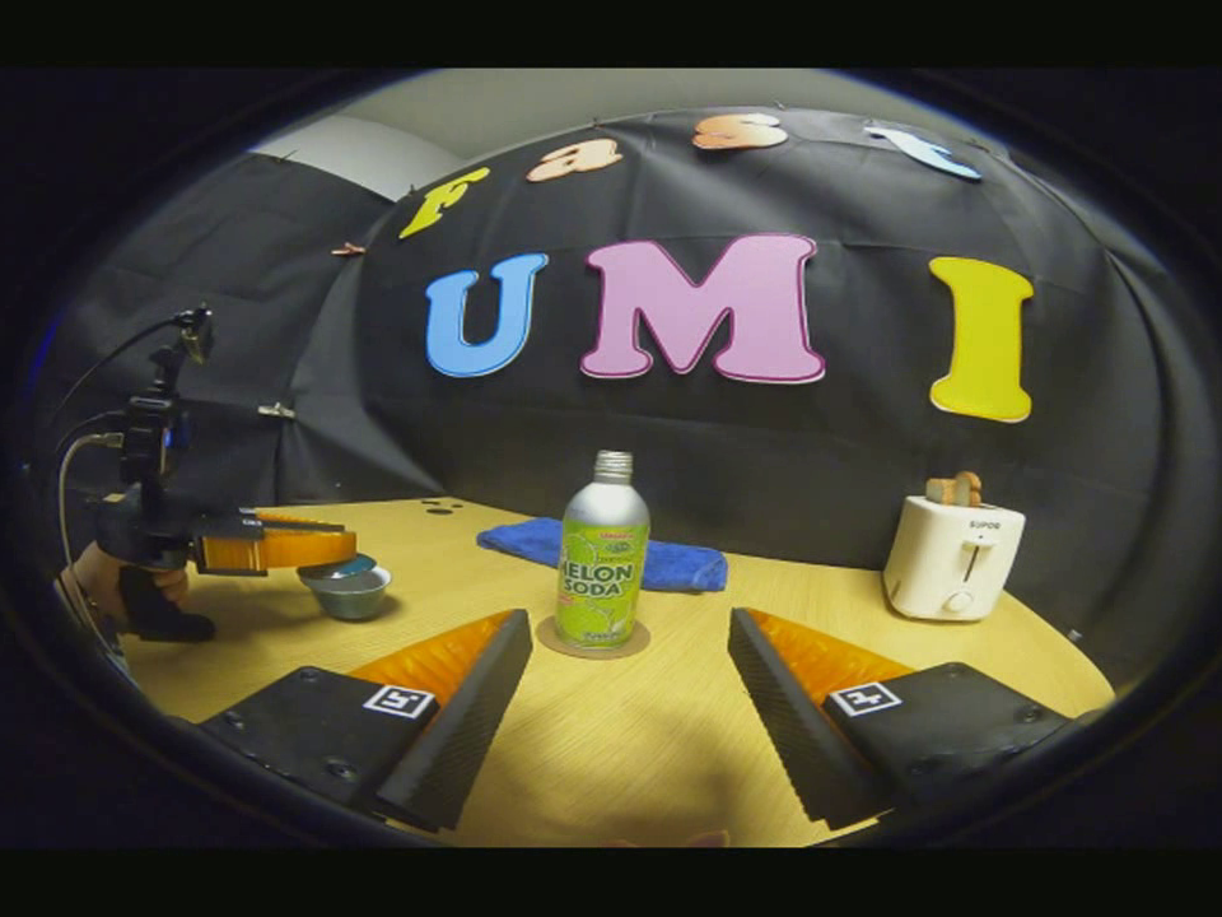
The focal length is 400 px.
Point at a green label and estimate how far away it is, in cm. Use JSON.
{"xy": [601, 549], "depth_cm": 27.7}
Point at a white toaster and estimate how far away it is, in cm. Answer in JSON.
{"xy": [957, 543], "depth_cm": 30.1}
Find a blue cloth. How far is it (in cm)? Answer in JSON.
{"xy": [685, 568], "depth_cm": 46.6}
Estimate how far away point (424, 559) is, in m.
0.452
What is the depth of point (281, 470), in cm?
65.0
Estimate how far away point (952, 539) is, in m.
0.304
